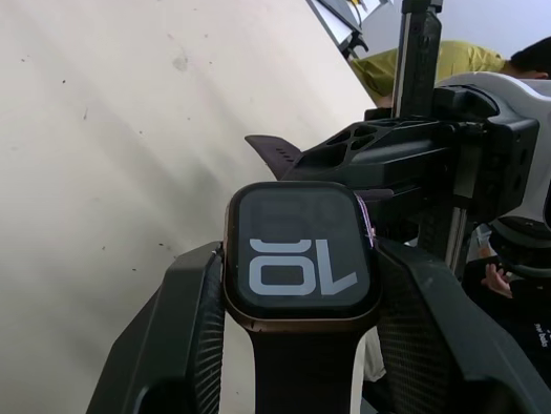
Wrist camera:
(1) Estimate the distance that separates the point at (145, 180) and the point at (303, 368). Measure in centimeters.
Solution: Roughly 11.8 cm.
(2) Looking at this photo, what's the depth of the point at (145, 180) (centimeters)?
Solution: That's 17.8 cm.
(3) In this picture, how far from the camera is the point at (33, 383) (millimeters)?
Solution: The camera is 108 mm from the point at (33, 383).
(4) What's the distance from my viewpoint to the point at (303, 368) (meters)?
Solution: 0.091 m, roughly.
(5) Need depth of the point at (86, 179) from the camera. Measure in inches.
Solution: Roughly 6.0 in from the viewpoint.
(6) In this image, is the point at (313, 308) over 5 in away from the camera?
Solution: no
